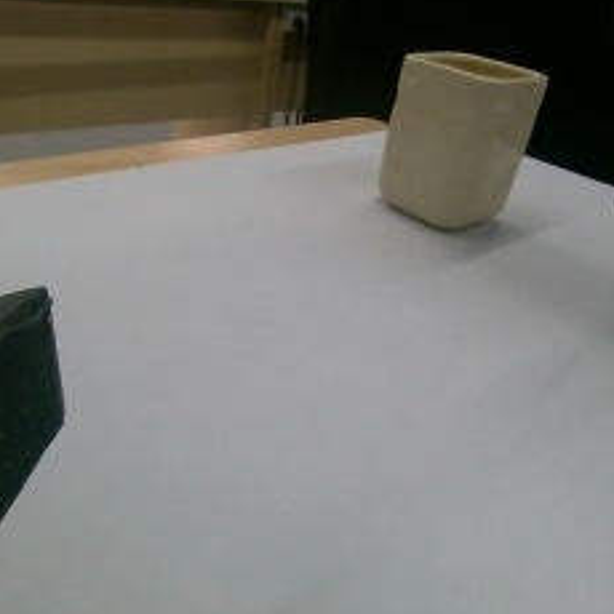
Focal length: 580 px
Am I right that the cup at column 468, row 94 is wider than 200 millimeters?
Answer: nope
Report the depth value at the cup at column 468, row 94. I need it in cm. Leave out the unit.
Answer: 37.0
